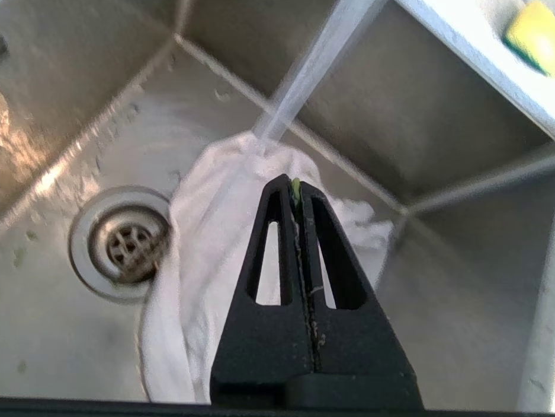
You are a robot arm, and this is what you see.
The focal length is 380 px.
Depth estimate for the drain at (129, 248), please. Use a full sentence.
The z-distance from the camera to the drain at (129, 248) is 411 mm.
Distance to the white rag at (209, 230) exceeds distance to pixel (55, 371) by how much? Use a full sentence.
Seen from the camera, the white rag at (209, 230) lies further off than pixel (55, 371) by about 83 mm.
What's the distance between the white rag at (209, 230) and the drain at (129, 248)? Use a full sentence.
Measured in 3D, the distance from the white rag at (209, 230) to the drain at (129, 248) is 90 mm.
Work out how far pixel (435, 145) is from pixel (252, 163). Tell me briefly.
Straight-line distance, pixel (435, 145) to pixel (252, 163): 220 mm.
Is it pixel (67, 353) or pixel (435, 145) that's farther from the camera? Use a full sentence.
Ranking pixel (67, 353) and pixel (435, 145) by depth, the farther comes out as pixel (435, 145).
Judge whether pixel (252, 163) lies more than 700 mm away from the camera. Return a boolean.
False
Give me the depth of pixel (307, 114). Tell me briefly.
From the lens, pixel (307, 114) is about 521 mm away.
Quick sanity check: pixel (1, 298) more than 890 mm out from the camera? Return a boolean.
False
